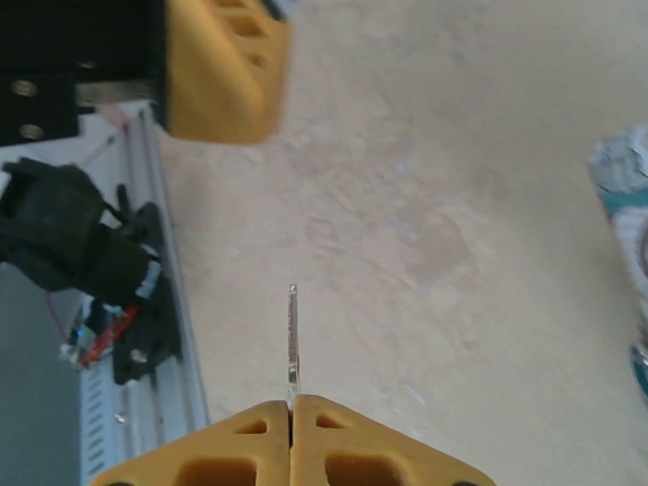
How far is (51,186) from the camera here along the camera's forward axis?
0.381 m

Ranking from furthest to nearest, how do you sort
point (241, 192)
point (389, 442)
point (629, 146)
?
1. point (241, 192)
2. point (629, 146)
3. point (389, 442)

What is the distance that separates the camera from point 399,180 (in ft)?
1.248

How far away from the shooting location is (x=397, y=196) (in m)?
0.374

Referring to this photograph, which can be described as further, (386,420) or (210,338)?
(210,338)

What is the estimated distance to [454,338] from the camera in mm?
298

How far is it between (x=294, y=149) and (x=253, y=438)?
408 millimetres

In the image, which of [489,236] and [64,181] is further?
[64,181]

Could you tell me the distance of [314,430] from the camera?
79mm

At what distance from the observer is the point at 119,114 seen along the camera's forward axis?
69.2 centimetres

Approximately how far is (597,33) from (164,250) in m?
0.392

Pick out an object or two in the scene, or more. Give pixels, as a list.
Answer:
- thin silver key (292, 343)

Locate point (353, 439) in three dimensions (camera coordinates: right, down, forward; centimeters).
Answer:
(0.4, 2.9, 7.6)

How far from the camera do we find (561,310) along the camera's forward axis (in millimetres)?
275

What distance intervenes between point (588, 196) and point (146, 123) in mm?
550

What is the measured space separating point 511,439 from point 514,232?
4.65 inches

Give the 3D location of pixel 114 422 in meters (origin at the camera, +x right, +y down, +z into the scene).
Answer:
(-0.172, 0.148, 0.410)

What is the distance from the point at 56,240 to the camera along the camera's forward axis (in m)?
0.371
